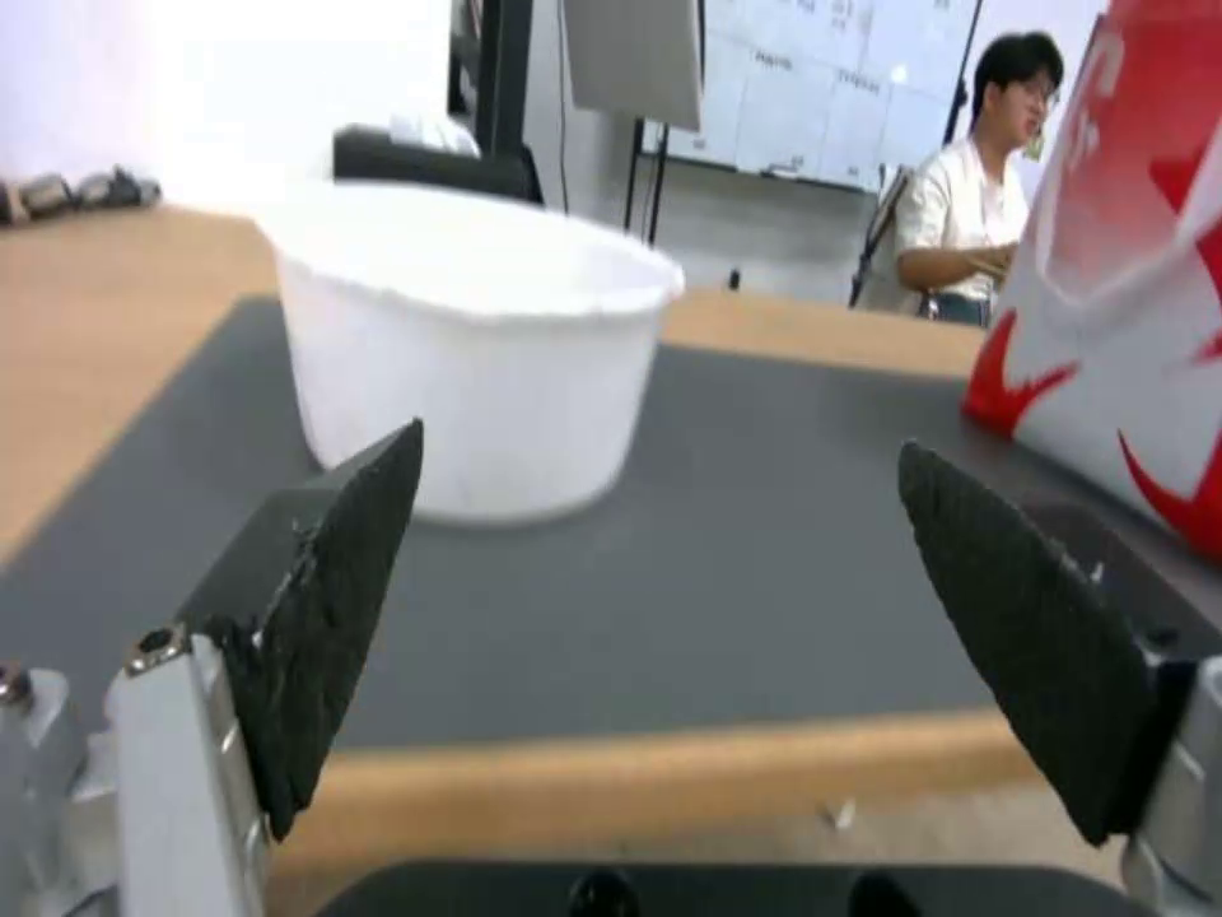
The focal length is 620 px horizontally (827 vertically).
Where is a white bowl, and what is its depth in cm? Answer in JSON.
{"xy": [494, 320], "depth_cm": 26.6}
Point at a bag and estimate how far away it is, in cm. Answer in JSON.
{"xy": [1096, 371], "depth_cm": 46.7}
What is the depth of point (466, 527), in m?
0.32
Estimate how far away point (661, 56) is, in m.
1.75
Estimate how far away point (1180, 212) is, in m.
0.39
